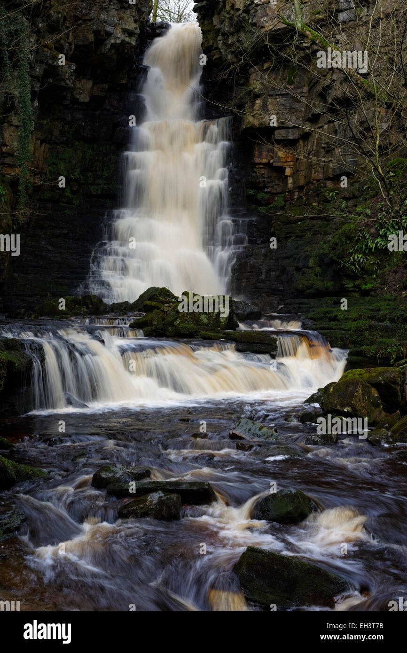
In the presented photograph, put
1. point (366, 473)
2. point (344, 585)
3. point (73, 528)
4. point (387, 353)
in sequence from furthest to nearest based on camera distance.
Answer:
point (387, 353) > point (366, 473) > point (73, 528) > point (344, 585)

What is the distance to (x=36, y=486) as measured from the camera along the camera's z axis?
18.1 ft

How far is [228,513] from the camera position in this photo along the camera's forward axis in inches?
204

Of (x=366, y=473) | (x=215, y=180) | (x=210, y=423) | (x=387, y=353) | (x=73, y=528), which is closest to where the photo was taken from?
(x=73, y=528)

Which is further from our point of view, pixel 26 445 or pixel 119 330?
pixel 119 330

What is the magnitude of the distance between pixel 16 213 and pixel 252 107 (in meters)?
11.7

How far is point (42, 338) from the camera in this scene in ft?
37.1

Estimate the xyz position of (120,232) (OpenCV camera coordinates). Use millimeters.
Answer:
(-3719, -4179, 22516)

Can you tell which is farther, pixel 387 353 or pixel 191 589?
pixel 387 353

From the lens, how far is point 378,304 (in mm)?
15492

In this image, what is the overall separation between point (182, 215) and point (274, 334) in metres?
11.2

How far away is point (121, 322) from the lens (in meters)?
15.3

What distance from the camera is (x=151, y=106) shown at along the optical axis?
2609 centimetres

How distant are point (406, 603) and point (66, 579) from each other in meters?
2.52

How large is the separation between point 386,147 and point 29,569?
60.2 ft

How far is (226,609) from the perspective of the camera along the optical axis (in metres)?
3.71

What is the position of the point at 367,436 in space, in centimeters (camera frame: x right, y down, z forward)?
(253, 170, 778)

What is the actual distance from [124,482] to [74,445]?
2159 mm

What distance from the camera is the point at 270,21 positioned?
21.1 m

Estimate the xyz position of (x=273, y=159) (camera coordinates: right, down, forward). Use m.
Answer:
(3.21, -7.66, 23.08)

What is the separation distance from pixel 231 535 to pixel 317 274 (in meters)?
15.0

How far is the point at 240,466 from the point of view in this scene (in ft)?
21.2
